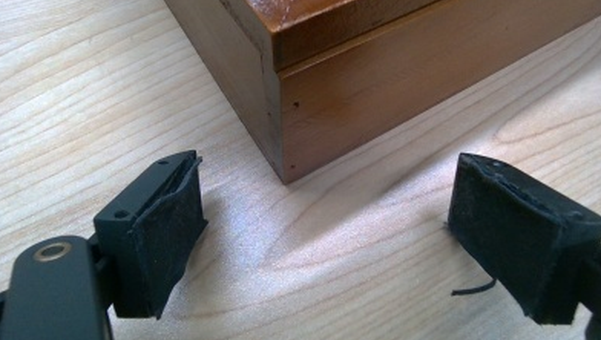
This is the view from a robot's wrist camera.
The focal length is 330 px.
* **range to the box at x=365, y=98:** 3.5 inches
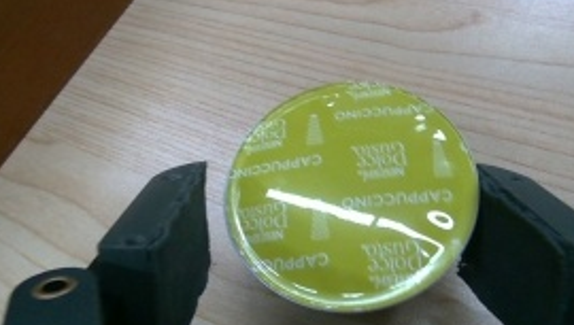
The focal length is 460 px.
* **range to the yellow-green capsule at x=349, y=196:** 3.2 inches
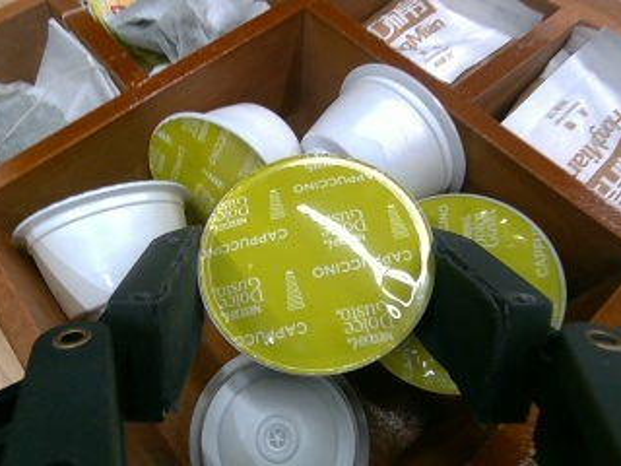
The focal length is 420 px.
* **range to the yellow-green Cappuccino lid at x=315, y=263:** 3.3 inches
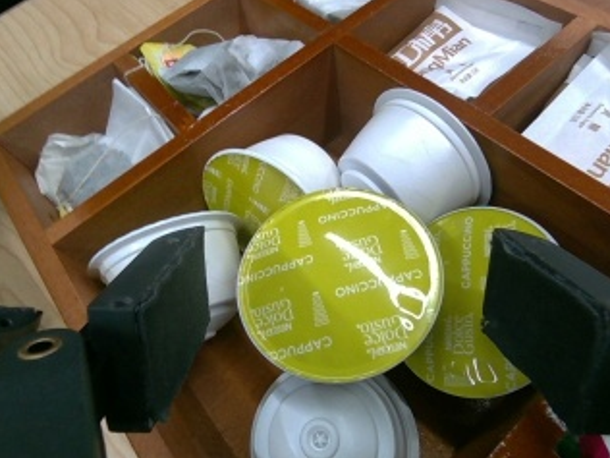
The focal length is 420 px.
* **range to the green Cappuccino lid at x=338, y=286:** 4.1 inches
